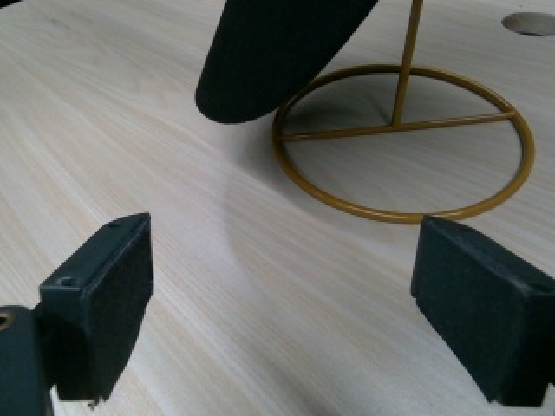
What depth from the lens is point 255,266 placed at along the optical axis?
0.190 meters

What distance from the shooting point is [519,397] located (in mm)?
73

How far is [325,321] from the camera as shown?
0.170m

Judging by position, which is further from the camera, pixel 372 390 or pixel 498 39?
pixel 498 39

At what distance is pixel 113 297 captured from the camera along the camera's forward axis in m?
0.071

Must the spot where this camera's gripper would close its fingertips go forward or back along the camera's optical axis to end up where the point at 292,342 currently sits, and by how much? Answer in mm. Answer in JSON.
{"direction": "forward", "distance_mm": 52}

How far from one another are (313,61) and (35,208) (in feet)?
0.647

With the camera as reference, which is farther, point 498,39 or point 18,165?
point 498,39

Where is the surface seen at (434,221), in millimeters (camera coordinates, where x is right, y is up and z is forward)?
(38, -3, 95)

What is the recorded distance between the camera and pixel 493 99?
0.268 metres

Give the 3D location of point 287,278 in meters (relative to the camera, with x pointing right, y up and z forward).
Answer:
(0.004, -0.034, 0.185)

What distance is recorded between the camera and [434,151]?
24.0 cm

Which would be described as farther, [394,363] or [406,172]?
[406,172]

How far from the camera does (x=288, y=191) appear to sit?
8.79 inches

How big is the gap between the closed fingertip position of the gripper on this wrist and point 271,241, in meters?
0.088

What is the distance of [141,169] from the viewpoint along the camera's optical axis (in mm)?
243

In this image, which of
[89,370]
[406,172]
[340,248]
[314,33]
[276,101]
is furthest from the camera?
[406,172]

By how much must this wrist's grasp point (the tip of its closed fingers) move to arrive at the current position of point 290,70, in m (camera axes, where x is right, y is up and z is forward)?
(0.005, 0.056, 0.017)

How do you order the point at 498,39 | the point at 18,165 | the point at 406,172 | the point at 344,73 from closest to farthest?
1. the point at 406,172
2. the point at 18,165
3. the point at 344,73
4. the point at 498,39

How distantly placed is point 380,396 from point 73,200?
201mm

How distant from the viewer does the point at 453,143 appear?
0.804 feet

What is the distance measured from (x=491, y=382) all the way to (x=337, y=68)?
277 mm

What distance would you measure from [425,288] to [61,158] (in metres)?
0.253

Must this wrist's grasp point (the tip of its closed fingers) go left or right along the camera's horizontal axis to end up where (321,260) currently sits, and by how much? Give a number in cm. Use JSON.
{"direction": "right", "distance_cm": 2.3}

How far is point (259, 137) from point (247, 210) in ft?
0.213

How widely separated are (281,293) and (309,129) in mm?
127

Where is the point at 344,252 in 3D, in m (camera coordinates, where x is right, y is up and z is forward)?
(0.033, -0.022, 0.194)
